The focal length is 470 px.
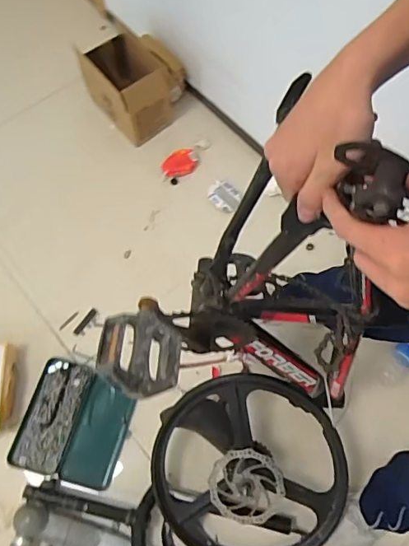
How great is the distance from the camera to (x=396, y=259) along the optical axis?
261mm

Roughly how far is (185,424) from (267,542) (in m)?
0.296

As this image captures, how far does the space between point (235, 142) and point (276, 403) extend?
0.788 metres

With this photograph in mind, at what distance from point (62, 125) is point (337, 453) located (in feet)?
3.875

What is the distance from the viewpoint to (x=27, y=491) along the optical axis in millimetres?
1127

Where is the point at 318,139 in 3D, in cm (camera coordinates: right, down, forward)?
(8.1, -9.7, 31.9)

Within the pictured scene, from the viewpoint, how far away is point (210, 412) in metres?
1.132

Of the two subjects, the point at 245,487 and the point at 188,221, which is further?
the point at 188,221

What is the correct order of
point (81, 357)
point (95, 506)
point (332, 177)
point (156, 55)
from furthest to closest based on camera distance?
point (156, 55) > point (81, 357) > point (95, 506) > point (332, 177)

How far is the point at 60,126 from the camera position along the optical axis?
1440mm

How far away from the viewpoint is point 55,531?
1.130 meters

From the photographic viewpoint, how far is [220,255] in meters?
0.656

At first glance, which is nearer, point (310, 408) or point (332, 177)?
point (332, 177)

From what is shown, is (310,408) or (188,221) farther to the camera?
(188,221)

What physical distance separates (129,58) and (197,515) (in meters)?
1.245

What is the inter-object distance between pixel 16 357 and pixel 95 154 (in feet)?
2.002

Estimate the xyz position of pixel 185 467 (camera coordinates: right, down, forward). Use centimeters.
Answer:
(-4.0, 43.8, 118.0)

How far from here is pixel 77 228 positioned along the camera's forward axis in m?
1.353

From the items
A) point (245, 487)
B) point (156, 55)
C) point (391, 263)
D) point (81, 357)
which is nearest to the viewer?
point (391, 263)

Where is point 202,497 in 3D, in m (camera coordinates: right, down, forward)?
(0.001, 0.477, 1.118)

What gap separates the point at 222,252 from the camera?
657mm

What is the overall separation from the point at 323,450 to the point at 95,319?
0.660 meters

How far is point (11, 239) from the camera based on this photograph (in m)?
1.338
